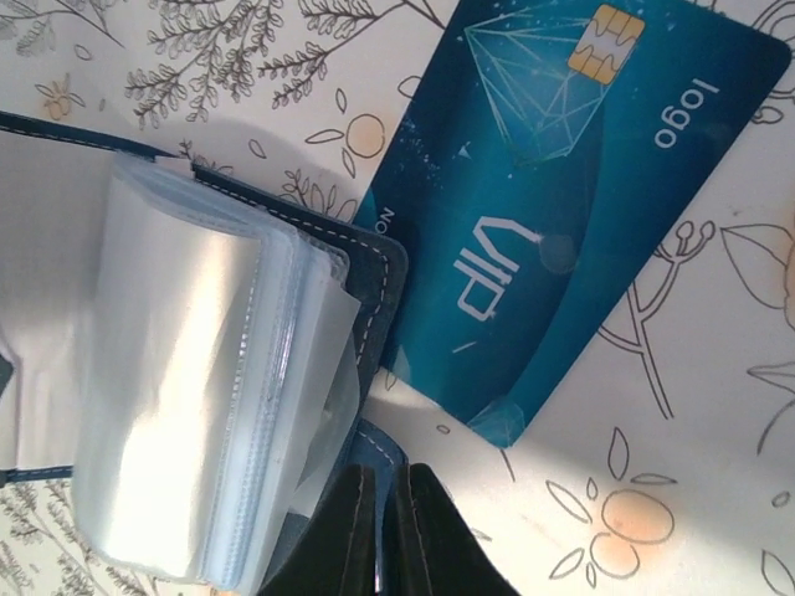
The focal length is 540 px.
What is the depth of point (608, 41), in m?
0.090
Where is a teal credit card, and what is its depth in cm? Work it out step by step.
Position in the image: (586, 102)
Opposite edges: (417, 88), (651, 252)
Apparent size = sqrt((651 - 417)^2 + (252 - 88)^2) = 286 px
Physical size: about 5.4 cm
Depth = focal length * physical size / apparent size = 540 * 5.4 / 286 = 10.2 cm
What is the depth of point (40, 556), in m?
0.190
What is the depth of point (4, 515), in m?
0.195
